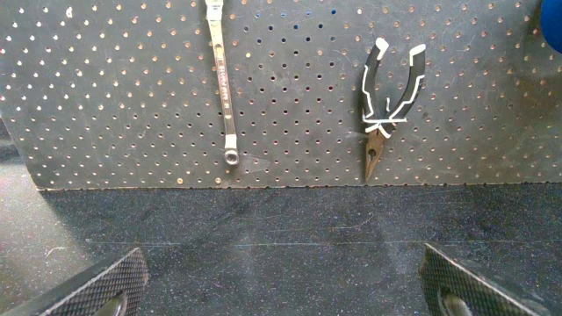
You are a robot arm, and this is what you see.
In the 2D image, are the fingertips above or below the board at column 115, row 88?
below
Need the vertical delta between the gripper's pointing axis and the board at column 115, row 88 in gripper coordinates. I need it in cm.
0.1 up
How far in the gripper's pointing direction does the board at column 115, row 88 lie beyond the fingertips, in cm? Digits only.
24.7
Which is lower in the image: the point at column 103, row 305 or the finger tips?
the point at column 103, row 305
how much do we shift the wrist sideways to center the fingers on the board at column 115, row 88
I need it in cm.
20.2 to the left
